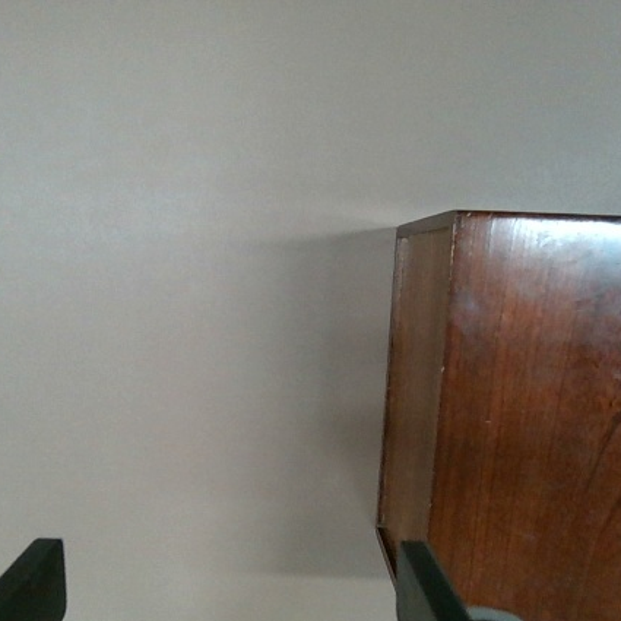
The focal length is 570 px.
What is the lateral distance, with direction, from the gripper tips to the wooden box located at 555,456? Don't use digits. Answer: Twenty-three centimetres right
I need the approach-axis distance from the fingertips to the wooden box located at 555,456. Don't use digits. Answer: Twenty-five centimetres
